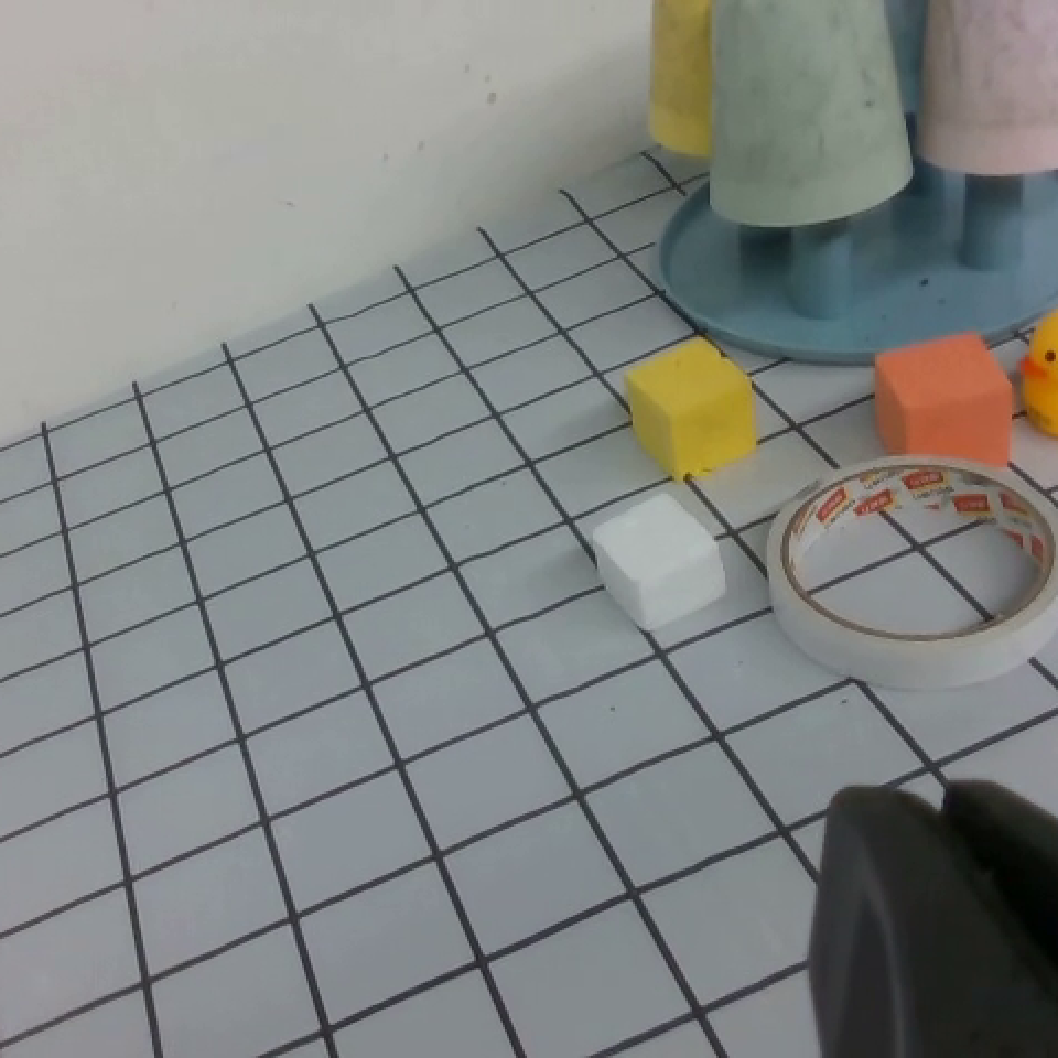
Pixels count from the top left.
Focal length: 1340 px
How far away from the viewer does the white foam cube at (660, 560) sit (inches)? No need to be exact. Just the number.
18
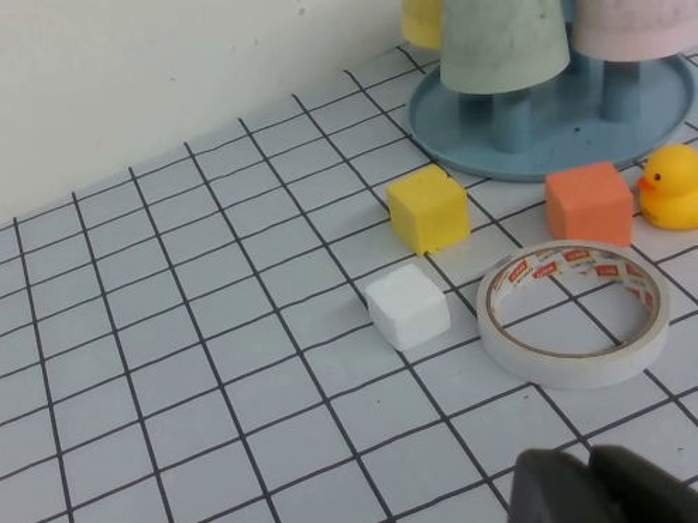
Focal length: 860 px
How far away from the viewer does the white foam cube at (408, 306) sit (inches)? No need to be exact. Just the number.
18
